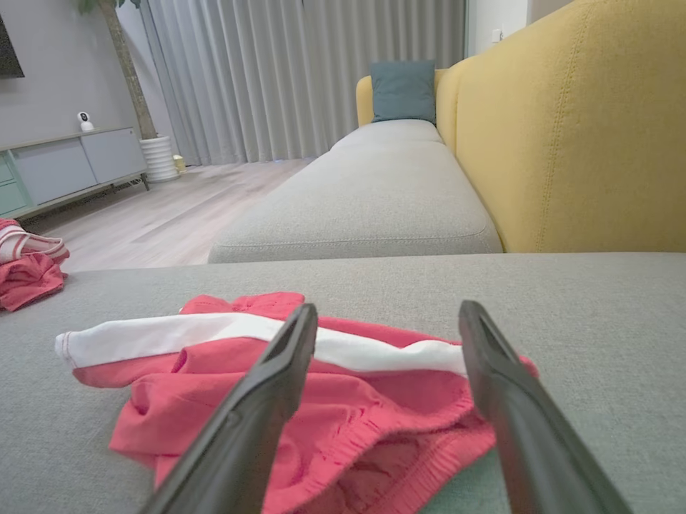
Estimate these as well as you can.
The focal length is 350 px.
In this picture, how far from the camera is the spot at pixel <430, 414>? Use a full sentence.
Seen from the camera, the spot at pixel <430, 414> lies at a depth of 18.0 cm.
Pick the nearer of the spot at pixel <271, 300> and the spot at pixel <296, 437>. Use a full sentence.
The spot at pixel <271, 300> and the spot at pixel <296, 437> differ in depth, and the closer of them is the spot at pixel <296, 437>.
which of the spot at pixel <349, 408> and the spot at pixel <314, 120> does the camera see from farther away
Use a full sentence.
As for the spot at pixel <349, 408> and the spot at pixel <314, 120>, the farther away is the spot at pixel <314, 120>.
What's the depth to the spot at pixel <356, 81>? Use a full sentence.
The picture puts the spot at pixel <356, 81> at a depth of 348.0 cm.
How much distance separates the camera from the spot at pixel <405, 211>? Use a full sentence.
From the look of it, the spot at pixel <405, 211> is 66.0 cm from the camera.
